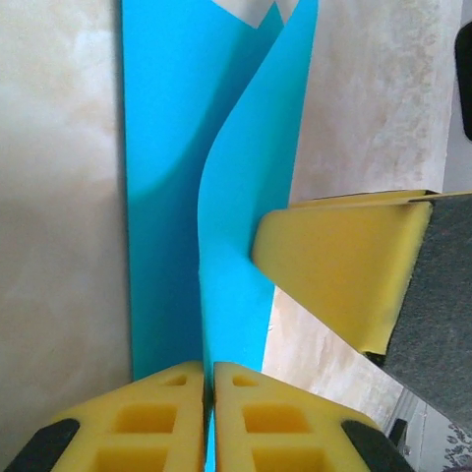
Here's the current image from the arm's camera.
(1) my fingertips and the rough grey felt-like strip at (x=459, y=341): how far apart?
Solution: 2.2 in.
